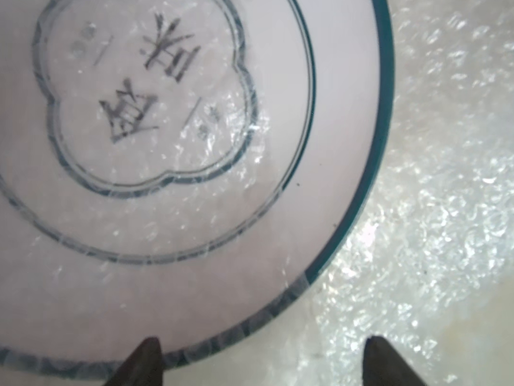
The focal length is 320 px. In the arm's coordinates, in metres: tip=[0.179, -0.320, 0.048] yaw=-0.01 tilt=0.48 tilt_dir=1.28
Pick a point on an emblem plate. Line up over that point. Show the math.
Emblem plate: at (339, 89)
Going straight down, the gripper lands at: (248, 307)
Error right in the picture ~ 0.037 m
Error up in the picture ~ 0.082 m
Picture right, in the arm's axes = (cos(yaw), sin(yaw)) = (cos(-0.01), sin(-0.01)) = (1.000, -0.010)
Picture up, in the arm's axes = (-sin(yaw), cos(yaw)) = (0.010, 1.000)
Move = error right * picture right + error up * picture up = 0.037 * (1.000, -0.010) + 0.082 * (0.010, 1.000) = (0.038, 0.082) m
New position = tip + move = (0.179, -0.320) + (0.038, 0.082) = (0.217, -0.238) m
Distance to move = sqrt(0.038**2 + 0.082**2) = 0.090 m
Lined up already (within 0.02 m)? 0.090 >= 0.02, so no
